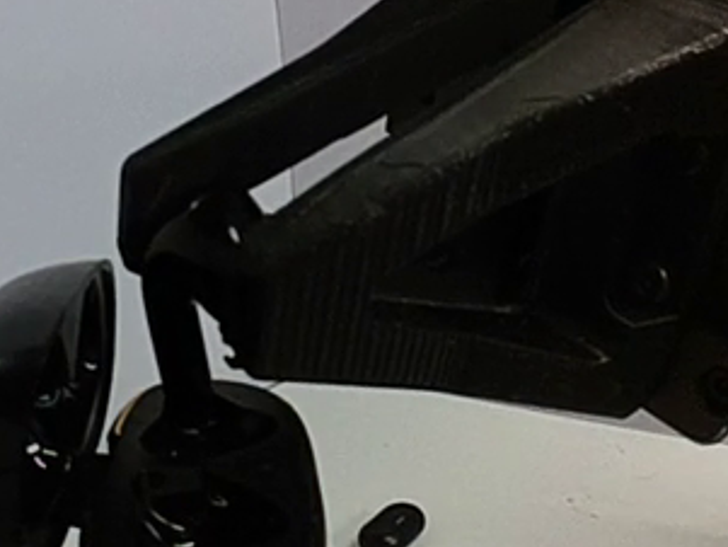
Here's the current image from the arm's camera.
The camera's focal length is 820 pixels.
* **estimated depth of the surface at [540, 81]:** 99 mm
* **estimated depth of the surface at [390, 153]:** 92 mm
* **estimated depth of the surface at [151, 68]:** 810 mm
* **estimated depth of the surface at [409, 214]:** 91 mm
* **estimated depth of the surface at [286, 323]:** 88 mm
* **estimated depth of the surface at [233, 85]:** 925 mm
